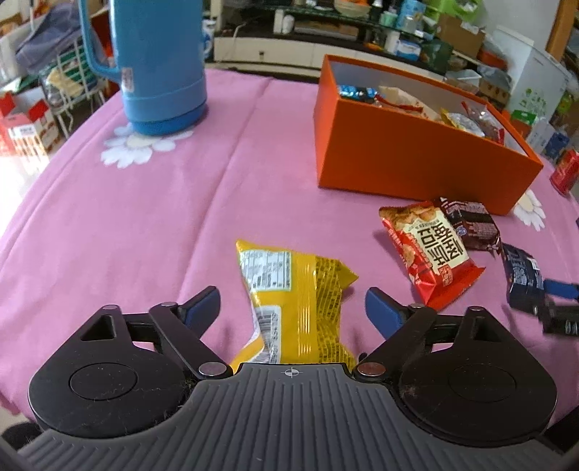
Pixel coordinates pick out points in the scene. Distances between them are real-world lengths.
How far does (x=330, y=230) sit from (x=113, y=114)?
0.42 metres

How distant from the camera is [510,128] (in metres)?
0.28

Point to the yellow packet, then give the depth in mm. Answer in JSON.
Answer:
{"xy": [297, 301], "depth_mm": 155}

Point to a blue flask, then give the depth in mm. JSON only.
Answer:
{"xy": [159, 62], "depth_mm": 252}

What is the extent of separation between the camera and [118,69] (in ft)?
0.80

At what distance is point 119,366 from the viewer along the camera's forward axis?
0.05m

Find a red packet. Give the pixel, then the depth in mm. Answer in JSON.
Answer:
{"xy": [431, 250], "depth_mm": 213}

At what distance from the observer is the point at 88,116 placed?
1.01 metres

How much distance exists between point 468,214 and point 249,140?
0.908 feet

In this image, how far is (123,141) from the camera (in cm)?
31.2

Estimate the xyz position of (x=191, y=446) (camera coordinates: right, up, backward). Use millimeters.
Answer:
(-20, -41, -35)

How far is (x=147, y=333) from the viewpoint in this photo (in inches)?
3.31

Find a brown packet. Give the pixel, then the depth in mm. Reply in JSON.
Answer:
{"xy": [470, 225], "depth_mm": 244}

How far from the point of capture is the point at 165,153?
300 mm

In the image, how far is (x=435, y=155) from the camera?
23.6 cm

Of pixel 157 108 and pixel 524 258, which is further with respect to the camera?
pixel 157 108

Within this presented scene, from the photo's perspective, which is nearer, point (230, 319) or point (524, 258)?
point (230, 319)

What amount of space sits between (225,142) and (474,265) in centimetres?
31.5

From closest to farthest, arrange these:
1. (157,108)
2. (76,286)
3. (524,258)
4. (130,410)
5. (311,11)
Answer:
(130,410) → (76,286) → (524,258) → (157,108) → (311,11)

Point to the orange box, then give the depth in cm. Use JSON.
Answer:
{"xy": [416, 159], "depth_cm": 24.3}

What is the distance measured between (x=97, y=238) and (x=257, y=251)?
174 mm

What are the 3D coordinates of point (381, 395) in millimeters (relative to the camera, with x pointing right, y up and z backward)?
(20, -39, -52)
